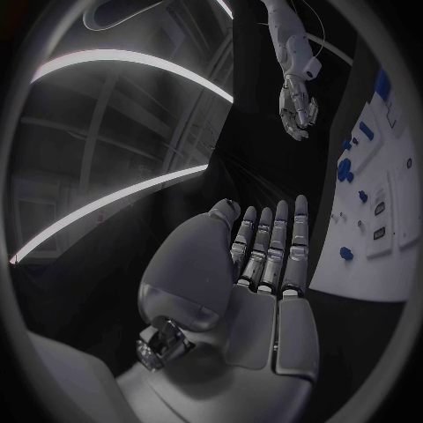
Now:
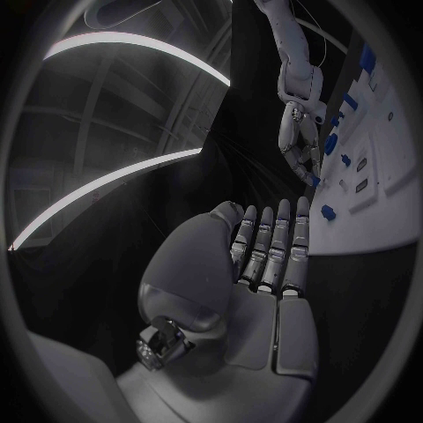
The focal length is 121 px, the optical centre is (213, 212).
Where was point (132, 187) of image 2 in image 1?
[138, 208]
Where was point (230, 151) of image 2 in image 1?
[236, 168]
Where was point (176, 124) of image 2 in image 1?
[181, 142]
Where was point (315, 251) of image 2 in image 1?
[331, 290]
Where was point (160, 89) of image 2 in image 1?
[164, 107]
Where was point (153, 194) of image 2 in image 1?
[160, 216]
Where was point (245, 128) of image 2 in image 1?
[250, 144]
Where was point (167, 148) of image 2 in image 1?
[173, 165]
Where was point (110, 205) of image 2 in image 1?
[116, 227]
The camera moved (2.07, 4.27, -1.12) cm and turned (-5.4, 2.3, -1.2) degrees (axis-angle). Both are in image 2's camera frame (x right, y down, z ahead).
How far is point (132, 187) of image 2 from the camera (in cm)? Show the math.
Match in image 1: (138, 208)
Lens distortion: too large to triangulate
Depth ≈ 80.5 cm
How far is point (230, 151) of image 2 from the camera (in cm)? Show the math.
Match in image 1: (236, 168)
Lens distortion: too large to triangulate
Depth ≈ 129.3 cm
